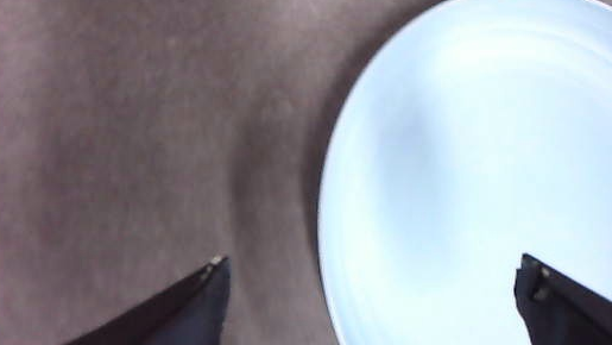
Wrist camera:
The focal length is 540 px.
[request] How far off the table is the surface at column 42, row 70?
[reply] Approx. 0 inches
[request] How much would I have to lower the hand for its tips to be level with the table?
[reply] Approx. 3 inches
